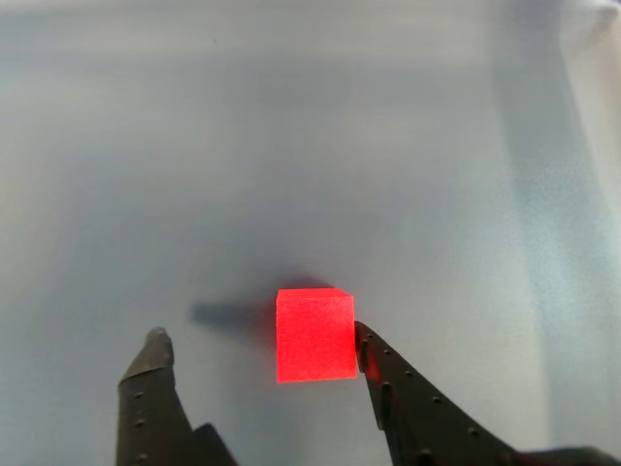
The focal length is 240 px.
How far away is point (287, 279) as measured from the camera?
13.6 centimetres

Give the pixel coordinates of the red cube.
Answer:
(314, 335)

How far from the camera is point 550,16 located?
0.162m

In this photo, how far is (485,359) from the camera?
13.7 cm

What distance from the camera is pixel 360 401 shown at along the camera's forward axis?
132 mm

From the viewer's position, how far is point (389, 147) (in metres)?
0.147

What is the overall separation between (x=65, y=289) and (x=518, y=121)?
289mm

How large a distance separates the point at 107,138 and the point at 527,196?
257 mm

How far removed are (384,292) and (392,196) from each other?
5.7 cm

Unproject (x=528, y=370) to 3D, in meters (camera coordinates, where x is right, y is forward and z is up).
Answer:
(0.132, 0.138, -0.080)

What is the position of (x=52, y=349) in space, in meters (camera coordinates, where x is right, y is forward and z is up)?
(-0.135, 0.126, -0.063)

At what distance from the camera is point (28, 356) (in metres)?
0.125

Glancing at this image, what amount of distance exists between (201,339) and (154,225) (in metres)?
0.069

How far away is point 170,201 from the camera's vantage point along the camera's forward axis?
13.7 centimetres

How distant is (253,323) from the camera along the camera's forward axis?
13.3cm
